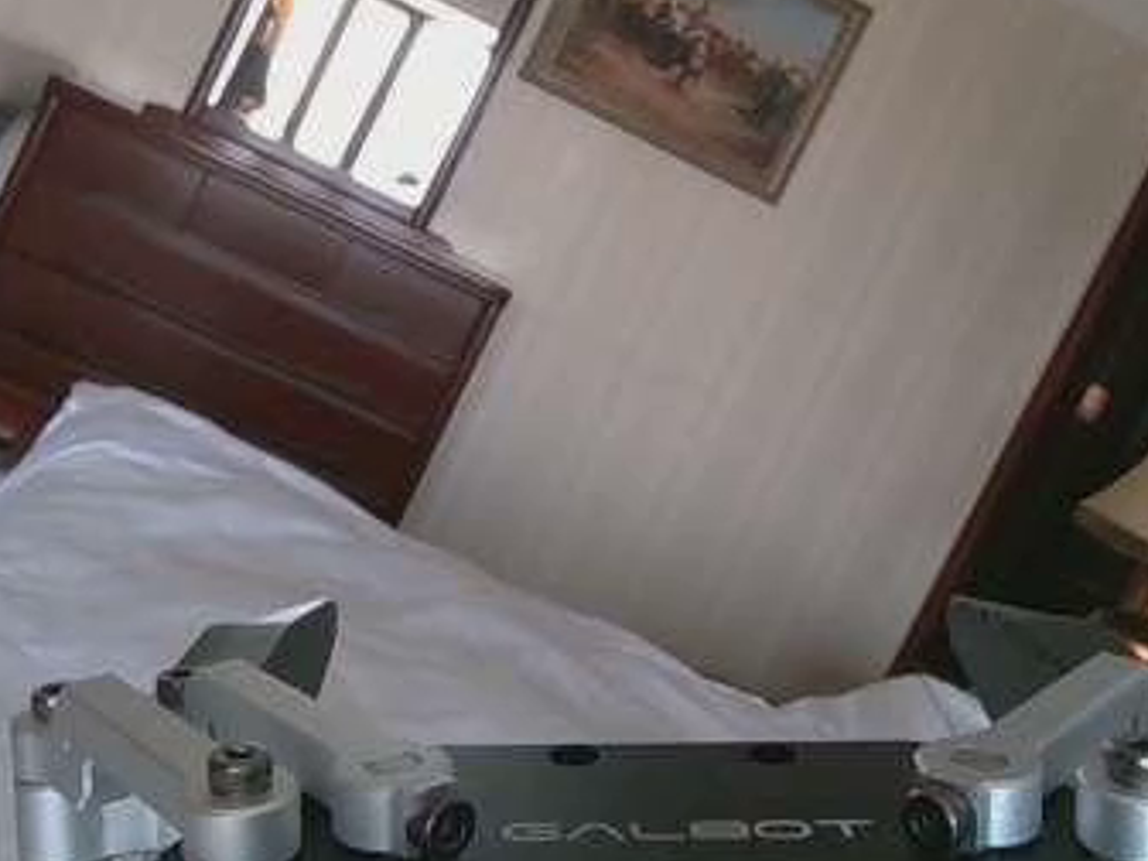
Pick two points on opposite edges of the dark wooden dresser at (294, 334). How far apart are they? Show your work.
Real size ~ 108.7 cm
Opposite edges: (2, 202), (453, 407)
Size in the image = sqrt((453 - 2)**2 + (407 - 202)**2) = 495 px
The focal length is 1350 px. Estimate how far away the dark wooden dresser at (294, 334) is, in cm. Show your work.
Distance = focal length * real size / size in the image = 1350 * 108.7 / 495 = 296.5 cm
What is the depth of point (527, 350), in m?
3.549
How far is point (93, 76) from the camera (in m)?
3.323
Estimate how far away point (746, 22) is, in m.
3.510
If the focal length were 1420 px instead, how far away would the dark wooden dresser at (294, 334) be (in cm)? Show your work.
Distance = focal length * real size / size in the image = 1420 * 108.7 / 495 = 311.8 cm
